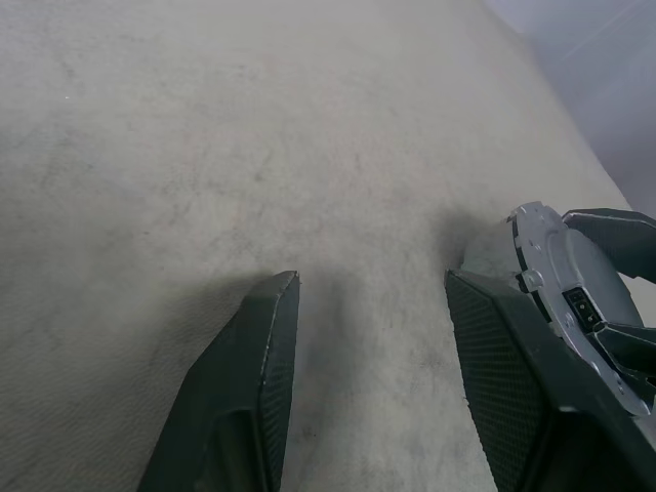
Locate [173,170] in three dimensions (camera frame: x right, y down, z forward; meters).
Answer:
(-0.044, -0.021, 0.112)

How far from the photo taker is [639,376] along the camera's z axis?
0.443 ft

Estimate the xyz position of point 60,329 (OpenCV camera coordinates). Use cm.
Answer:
(-5.3, 1.6, 7.8)

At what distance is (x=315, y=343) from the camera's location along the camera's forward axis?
0.111 metres

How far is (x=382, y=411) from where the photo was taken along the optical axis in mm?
113

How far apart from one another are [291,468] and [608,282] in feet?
0.488

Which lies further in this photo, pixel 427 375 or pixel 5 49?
pixel 427 375

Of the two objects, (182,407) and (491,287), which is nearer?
(182,407)

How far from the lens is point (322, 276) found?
0.411 ft

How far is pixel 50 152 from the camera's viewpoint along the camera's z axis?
0.094 m

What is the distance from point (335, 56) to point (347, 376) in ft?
0.541

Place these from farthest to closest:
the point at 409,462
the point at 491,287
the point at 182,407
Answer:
the point at 409,462
the point at 491,287
the point at 182,407

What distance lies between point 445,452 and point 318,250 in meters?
0.072

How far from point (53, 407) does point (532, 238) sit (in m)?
0.158

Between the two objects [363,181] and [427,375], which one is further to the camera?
[363,181]

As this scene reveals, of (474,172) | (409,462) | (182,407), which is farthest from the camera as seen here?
(474,172)

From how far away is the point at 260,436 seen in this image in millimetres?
65

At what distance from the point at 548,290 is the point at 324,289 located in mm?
80

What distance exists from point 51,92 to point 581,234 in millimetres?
202

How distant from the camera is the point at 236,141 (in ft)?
0.434

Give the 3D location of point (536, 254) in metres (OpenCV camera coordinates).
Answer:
(0.077, 0.003, 0.150)

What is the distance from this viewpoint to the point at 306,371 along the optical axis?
0.345 ft

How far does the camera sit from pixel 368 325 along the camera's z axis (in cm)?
12.6
